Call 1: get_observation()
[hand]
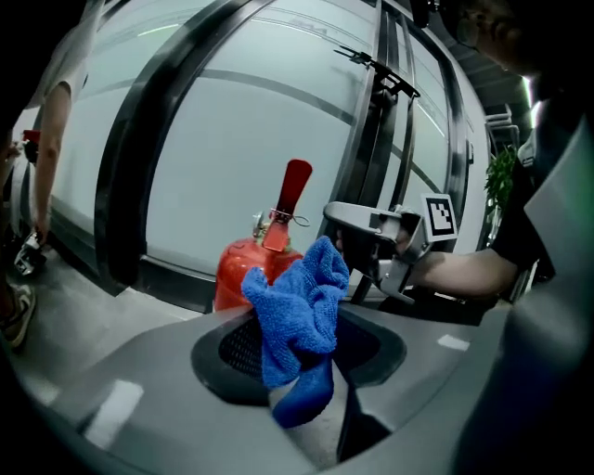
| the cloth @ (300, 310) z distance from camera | 9 cm |
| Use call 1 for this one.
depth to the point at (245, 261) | 15 cm |
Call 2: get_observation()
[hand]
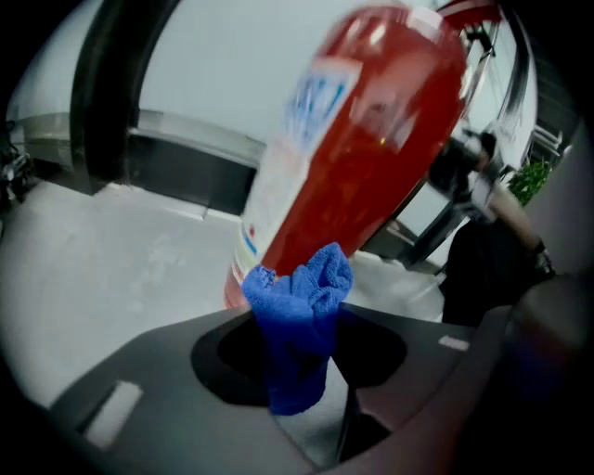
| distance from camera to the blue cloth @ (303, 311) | 7 cm |
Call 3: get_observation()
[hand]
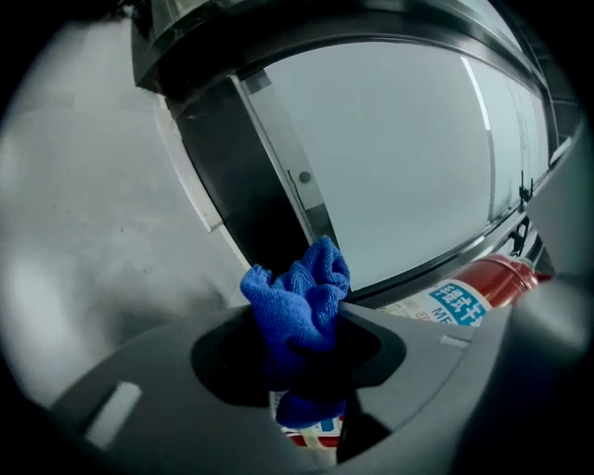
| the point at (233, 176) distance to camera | 26 cm |
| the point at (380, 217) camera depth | 30 cm |
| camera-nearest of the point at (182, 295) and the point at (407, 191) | The point at (182, 295) |
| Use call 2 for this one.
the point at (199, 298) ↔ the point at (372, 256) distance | 84 cm |
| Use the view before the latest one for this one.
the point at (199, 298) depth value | 22 cm |
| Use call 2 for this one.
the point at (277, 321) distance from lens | 7 cm |
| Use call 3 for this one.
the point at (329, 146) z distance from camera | 24 cm |
